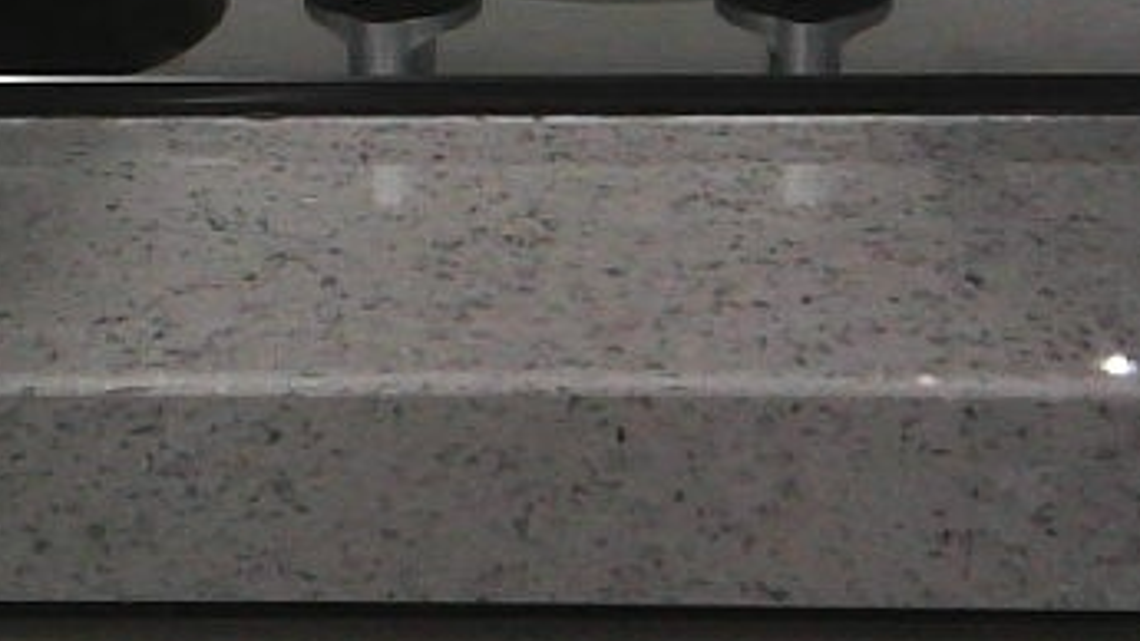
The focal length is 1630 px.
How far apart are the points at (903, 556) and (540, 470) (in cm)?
5.6
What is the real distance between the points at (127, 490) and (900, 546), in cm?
11.5
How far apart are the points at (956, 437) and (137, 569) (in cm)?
12.3
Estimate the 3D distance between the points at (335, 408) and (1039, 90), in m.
0.15
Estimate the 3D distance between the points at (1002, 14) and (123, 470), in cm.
68.0
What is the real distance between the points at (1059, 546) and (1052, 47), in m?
0.64
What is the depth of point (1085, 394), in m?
0.23
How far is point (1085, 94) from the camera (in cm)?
30.9
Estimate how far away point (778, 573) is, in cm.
24.4
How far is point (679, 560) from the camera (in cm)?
24.3
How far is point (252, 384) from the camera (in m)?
0.23
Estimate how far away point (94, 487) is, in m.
0.24
